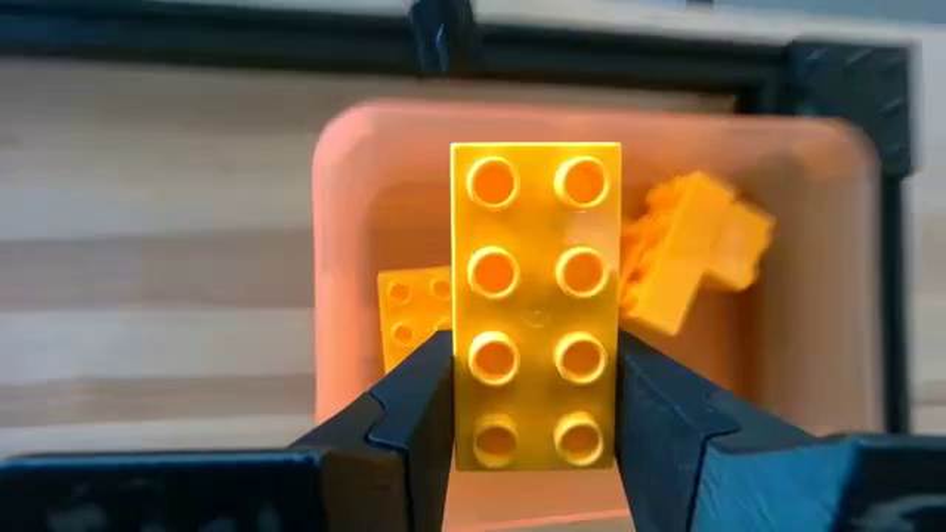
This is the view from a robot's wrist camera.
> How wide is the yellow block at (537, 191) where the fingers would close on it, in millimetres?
30 mm
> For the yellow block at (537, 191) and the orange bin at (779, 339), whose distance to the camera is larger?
The orange bin
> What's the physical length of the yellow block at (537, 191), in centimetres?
6.0 cm
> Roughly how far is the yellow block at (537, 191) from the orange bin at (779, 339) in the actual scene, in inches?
7.1 in
